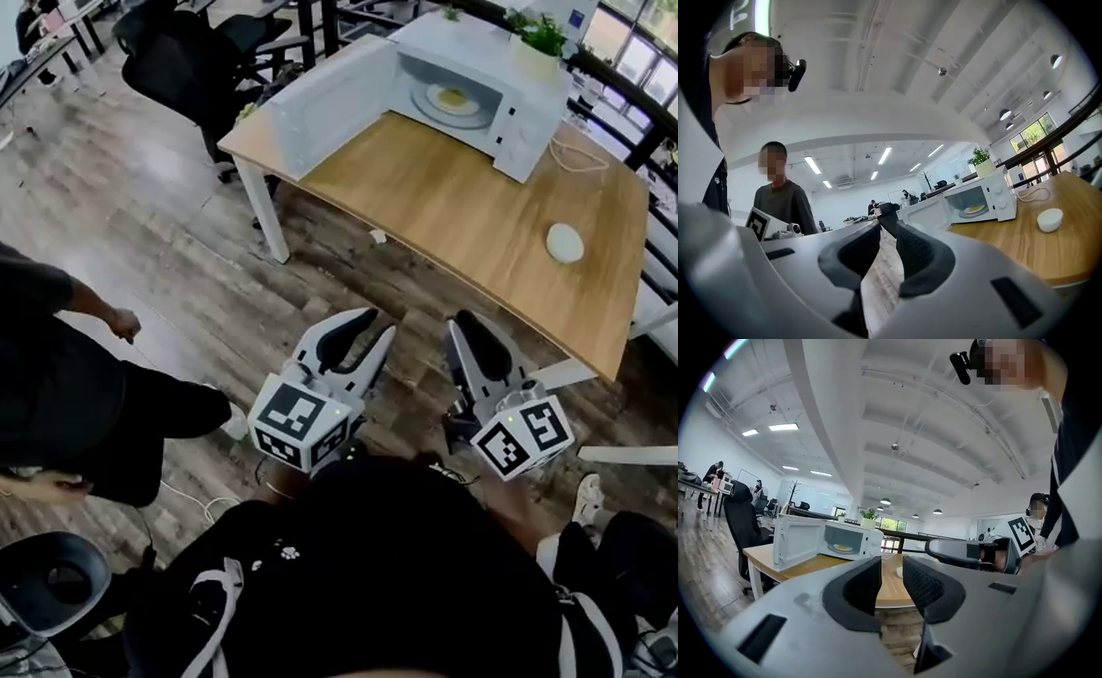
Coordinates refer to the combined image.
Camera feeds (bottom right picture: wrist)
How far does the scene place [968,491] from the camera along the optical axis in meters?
4.52

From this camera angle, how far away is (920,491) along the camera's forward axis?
5231 millimetres

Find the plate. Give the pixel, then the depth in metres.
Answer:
[841, 548], 0.688 metres

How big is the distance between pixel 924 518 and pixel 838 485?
519.8cm

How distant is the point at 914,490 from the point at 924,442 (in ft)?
9.50

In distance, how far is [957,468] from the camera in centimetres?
329.5

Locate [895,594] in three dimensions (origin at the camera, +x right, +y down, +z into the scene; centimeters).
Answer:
(2.0, 38.6, 36.9)

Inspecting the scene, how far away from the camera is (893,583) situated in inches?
18.22

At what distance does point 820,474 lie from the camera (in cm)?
414.4

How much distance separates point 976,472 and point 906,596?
4739mm

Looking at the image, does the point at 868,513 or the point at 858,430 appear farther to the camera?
the point at 858,430

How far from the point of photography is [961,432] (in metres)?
1.92

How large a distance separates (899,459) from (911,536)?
3127 millimetres

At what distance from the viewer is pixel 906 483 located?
4.76 metres

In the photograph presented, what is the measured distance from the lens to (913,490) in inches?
207.63

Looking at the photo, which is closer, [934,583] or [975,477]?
[934,583]

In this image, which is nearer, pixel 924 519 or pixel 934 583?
pixel 934 583

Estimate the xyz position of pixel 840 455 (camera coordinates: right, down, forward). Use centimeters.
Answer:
(-106.5, -111.5, 180.5)
